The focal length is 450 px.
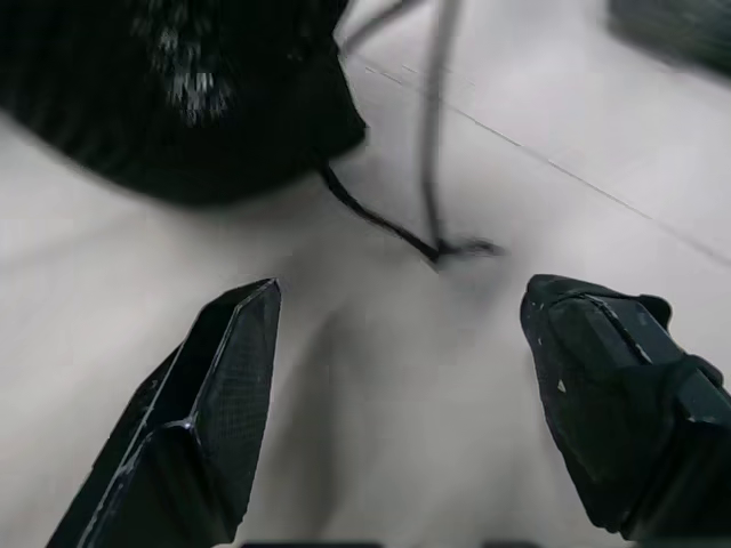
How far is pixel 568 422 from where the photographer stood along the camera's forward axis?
75mm

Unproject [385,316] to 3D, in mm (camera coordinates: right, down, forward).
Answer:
(7, 13, 127)

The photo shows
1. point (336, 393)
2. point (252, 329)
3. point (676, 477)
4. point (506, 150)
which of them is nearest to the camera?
point (676, 477)

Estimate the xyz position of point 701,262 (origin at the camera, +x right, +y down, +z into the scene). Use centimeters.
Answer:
(11.4, -0.3, 14.8)

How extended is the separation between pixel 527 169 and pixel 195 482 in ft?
0.53

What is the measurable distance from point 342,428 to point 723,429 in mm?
75

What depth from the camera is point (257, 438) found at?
7.9 cm

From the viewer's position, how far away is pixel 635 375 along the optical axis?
2.47 inches

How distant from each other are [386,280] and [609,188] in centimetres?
10.2

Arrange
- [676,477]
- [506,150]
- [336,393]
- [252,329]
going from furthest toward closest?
[506,150], [336,393], [252,329], [676,477]

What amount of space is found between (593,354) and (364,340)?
65 mm

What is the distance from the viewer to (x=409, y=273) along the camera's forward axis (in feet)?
0.45

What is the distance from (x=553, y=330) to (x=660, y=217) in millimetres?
118

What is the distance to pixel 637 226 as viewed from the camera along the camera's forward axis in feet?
0.52

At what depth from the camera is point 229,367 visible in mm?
70

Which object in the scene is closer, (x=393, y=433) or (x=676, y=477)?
(x=676, y=477)

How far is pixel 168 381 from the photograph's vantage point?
0.207ft

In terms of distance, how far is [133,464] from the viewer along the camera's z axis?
0.05 metres

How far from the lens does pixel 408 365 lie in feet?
0.39

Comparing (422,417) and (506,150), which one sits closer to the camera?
(422,417)

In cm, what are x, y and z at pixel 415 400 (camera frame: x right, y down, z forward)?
(1.4, 3.2, 11.1)

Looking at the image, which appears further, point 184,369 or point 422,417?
point 422,417
